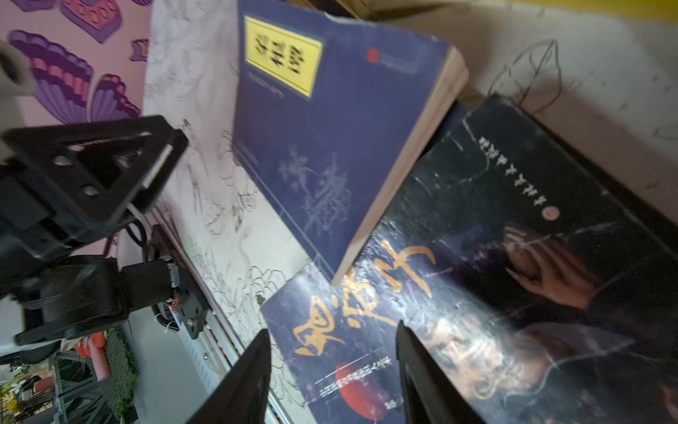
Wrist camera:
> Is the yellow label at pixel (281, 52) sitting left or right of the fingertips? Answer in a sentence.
The lateral correction needed for the yellow label at pixel (281, 52) is to the left.
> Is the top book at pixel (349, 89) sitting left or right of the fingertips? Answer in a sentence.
The lateral correction needed for the top book at pixel (349, 89) is to the right.
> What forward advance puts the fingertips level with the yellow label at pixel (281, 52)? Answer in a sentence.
Looking down the gripper's axis, the fingertips are behind the yellow label at pixel (281, 52) by 0.139 meters.
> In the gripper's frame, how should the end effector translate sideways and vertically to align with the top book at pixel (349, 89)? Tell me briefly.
The gripper should go 0.011 meters right and 0.082 meters up.
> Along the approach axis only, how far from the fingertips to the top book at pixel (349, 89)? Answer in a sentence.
The fingertips would draw even with the top book at pixel (349, 89) after a forward move of 0.086 meters.
